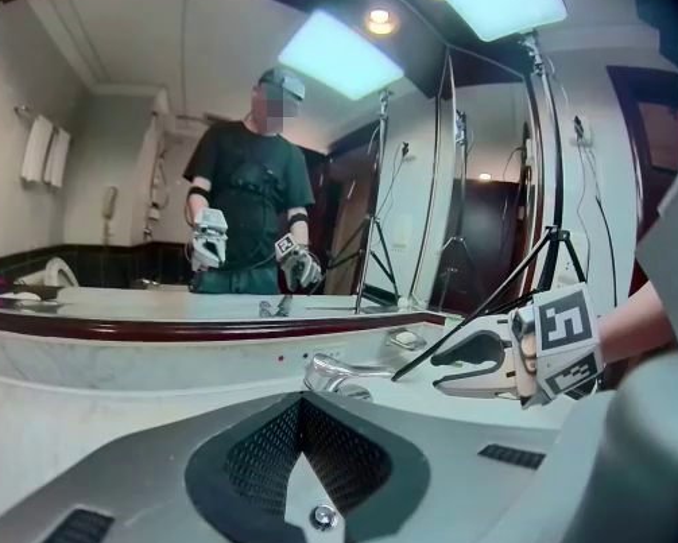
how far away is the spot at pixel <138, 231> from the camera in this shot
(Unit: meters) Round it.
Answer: 1.16 m
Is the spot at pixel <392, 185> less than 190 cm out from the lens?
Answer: Yes
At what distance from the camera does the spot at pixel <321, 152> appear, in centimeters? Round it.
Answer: 197 cm
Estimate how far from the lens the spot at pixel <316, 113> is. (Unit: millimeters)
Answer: 1785 mm
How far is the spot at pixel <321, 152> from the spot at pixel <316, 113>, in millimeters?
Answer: 405 mm
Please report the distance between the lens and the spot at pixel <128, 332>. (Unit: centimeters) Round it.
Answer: 18 cm
